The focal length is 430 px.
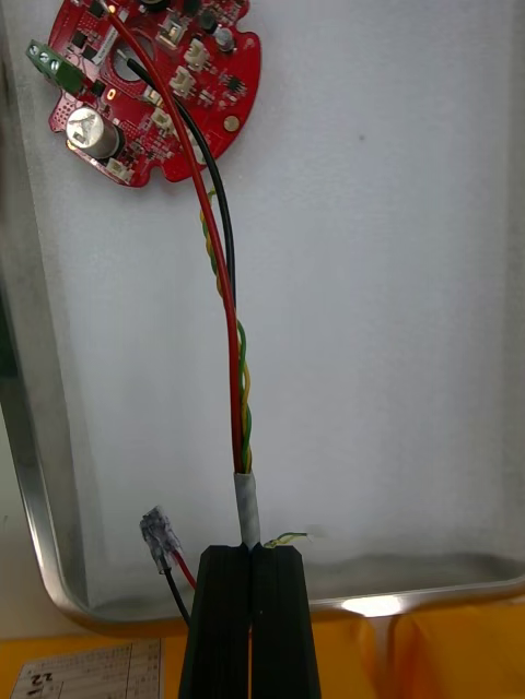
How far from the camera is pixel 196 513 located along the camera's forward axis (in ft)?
0.731

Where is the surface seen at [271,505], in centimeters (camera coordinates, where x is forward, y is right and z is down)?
(22.3, 1.0, 8.1)

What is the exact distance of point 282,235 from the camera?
0.198 m

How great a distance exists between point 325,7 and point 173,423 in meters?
0.197

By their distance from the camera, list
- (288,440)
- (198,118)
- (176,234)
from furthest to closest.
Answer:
(288,440)
(176,234)
(198,118)

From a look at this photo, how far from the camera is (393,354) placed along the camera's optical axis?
0.211 metres

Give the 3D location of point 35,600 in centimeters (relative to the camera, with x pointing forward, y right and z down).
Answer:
(23.6, -12.0, 13.9)

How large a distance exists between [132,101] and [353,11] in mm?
101

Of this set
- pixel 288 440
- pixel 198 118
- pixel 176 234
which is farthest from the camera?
pixel 288 440

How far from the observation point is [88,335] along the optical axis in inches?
8.01

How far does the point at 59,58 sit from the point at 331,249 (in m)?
0.136

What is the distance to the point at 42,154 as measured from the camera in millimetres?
188

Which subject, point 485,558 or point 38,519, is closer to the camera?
point 38,519

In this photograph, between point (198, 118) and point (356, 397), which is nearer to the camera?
point (198, 118)

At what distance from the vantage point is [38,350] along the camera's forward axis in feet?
0.629

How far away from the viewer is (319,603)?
0.206 meters

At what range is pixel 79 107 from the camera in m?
0.180

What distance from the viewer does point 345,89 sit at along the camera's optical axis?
186 mm

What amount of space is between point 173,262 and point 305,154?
0.251ft

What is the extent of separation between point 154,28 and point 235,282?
0.107m

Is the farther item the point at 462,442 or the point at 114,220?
the point at 462,442

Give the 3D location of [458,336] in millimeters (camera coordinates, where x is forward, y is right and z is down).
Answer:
(211, 101, -6)

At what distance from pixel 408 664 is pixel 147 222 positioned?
10.81 inches
